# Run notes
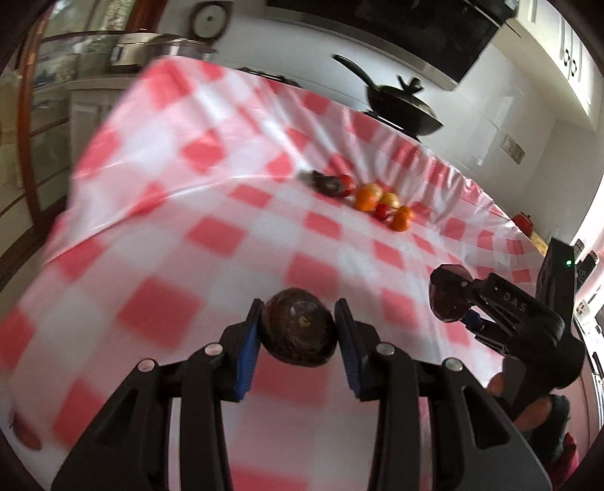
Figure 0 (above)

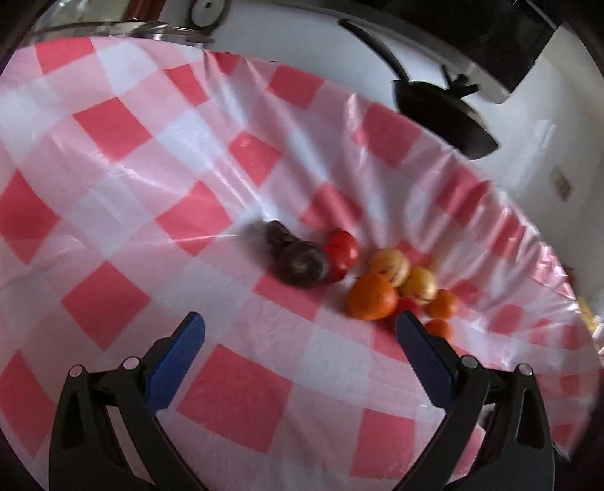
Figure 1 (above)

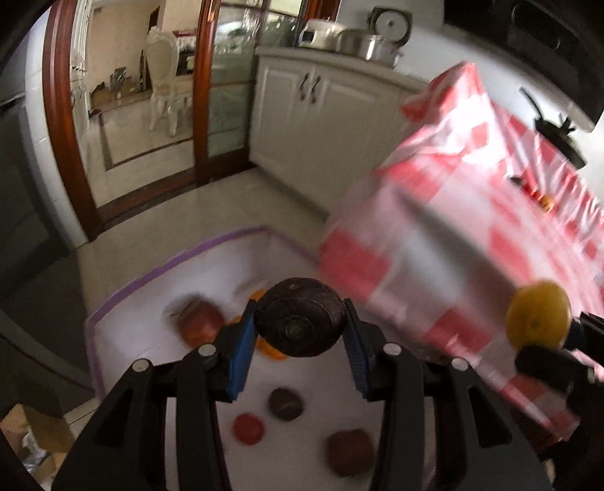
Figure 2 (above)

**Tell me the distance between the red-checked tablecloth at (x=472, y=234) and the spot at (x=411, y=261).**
They're about 5.3 cm apart.

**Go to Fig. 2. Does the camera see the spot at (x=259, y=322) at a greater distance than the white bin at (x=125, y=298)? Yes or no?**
no

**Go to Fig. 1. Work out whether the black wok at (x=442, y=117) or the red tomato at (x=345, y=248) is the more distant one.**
The more distant is the black wok.

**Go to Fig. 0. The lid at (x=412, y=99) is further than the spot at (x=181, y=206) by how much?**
About 28.9 cm.

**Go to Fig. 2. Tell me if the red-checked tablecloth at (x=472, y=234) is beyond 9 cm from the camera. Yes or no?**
yes

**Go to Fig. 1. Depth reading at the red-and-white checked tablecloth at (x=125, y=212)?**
13.4 cm or so.

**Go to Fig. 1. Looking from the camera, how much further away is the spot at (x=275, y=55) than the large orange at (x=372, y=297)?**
The spot at (x=275, y=55) is 45.6 cm farther back.

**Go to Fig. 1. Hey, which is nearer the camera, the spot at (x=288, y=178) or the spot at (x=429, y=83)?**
The spot at (x=288, y=178).

